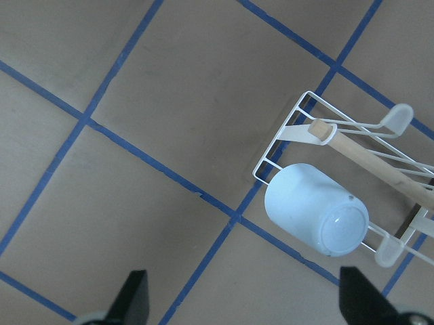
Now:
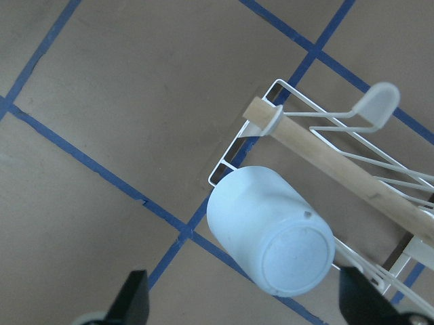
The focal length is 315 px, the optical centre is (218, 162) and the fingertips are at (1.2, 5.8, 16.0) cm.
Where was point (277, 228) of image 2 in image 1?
[331, 208]
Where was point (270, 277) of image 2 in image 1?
[327, 242]
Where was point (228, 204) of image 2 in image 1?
[287, 193]
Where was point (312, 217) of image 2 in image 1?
[354, 199]
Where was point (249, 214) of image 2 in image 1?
[307, 199]
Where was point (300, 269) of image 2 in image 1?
[346, 236]
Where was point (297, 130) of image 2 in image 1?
[347, 141]
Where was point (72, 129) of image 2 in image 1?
[140, 137]
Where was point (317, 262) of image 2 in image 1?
[357, 231]
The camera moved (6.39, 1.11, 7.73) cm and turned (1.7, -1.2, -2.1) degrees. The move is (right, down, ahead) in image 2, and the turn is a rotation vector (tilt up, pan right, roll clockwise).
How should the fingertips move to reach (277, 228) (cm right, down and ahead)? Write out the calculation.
In image 1: (331, 208)
Lens distortion: small
With the camera's turn undone = (331, 208) rotated by (-1.7, 1.2, 2.1) degrees = (337, 222)
Shift in x = 337 - 277 = 60 px
Pixels from centre = 337 - 218 = 119 px
Depth = (focal length * move right - pixels from centre * move ahead) / shift = (315 * 6.39 - 119 * 7.73) / 60 = (2012.85 - 919.87) / 60 = 1092.98 / 60 = 18.2 cm
Right of the camera = (x - centre x) * depth / focal length = (277 - 218) * 18.2 / 315 = 3.4 cm
Down from the camera = (y - centre y) * depth / focal length = (228 - 162) * 18.2 / 315 = 3.8 cm
Offset = (right, down, depth) - fingertips = (3.4, 3.8, 18.2) - (1.2, 5.8, 16.0) = (2.2, -2.0, 2.2) cm
Would the fingertips close on that exact spot? no
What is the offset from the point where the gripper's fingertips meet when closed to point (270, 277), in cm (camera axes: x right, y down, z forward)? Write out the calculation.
In image 1: (327, 242)
Lens distortion: small
With the camera's turn undone = (327, 242) rotated by (-1.7, 1.2, 2.1) degrees = (332, 257)
Shift in x = 332 - 270 = 62 px
Pixels from centre = 332 - 218 = 114 px
Depth = (focal length * move right - pixels from centre * move ahead) / shift = (315 * 6.39 - 114 * 7.73) / 62 = (2012.85 - 881.22) / 62 = 1131.63 / 62 = 18.3 cm
Right of the camera = (x - centre x) * depth / focal length = (270 - 218) * 18.3 / 315 = 3.0 cm
Down from the camera = (y - centre y) * depth / focal length = (277 - 162) * 18.3 / 315 = 6.7 cm
Offset = (right, down, depth) - fingertips = (3.0, 6.7, 18.3) - (1.2, 5.8, 16.0) = (1.8, 0.9, 2.3) cm
Would the fingertips close on that exact spot? no
